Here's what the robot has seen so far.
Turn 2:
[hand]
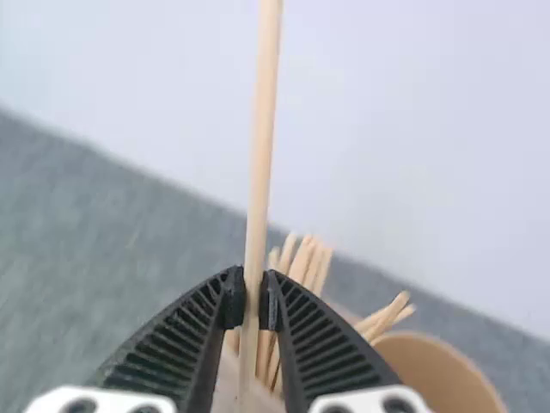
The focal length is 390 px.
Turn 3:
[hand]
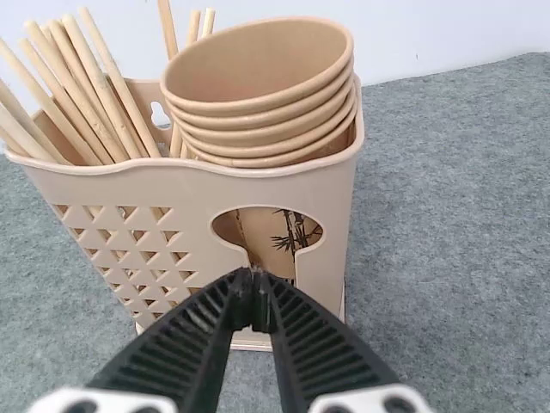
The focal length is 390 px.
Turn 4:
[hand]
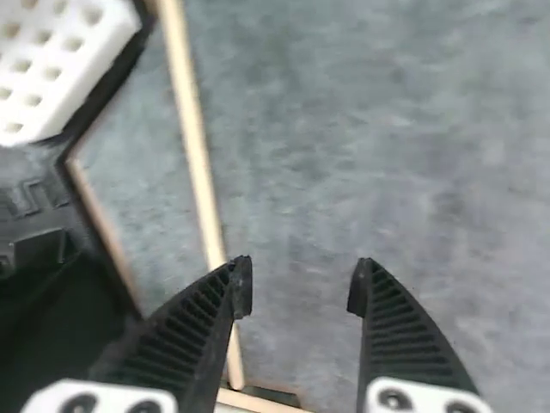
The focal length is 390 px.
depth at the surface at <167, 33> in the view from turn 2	16.0 inches
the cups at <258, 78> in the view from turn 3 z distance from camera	7.0 inches
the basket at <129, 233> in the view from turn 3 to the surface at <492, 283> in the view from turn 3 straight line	8.7 inches
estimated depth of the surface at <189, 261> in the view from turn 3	7.5 inches
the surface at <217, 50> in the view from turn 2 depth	15.9 inches
